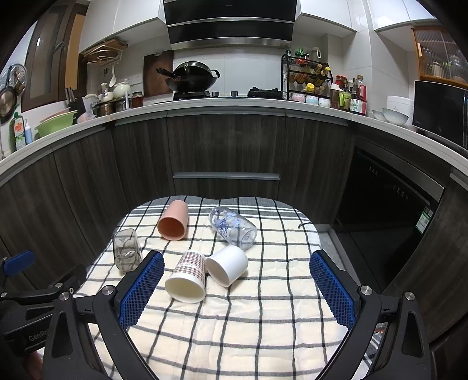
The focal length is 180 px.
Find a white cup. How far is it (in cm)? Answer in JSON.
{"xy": [226, 264], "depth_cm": 31.0}
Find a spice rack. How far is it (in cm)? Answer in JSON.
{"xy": [288, 61], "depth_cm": 94.8}
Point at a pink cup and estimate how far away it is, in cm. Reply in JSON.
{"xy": [169, 219], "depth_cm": 45.8}
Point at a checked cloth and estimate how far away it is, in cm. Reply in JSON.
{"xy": [272, 325], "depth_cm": 25.7}
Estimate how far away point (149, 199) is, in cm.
105.8
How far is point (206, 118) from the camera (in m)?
0.810
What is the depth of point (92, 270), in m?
0.316
